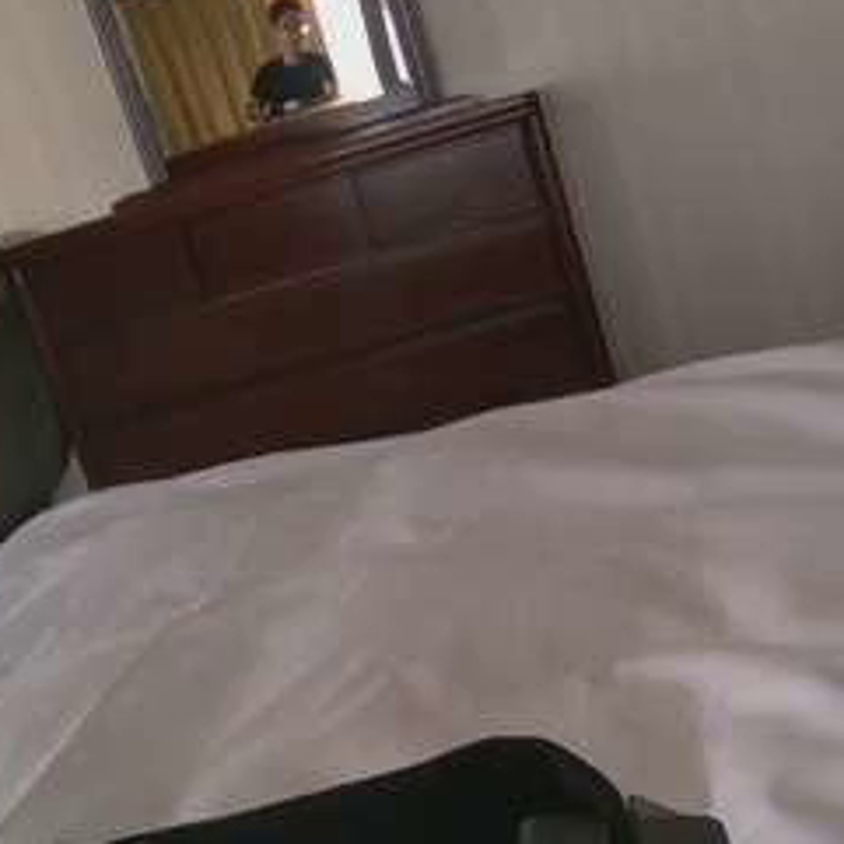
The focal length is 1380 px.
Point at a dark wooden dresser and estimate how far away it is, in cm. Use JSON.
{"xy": [323, 288], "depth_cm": 279.8}
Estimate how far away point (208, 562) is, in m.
1.114
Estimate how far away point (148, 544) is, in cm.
120.2
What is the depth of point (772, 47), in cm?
305.9
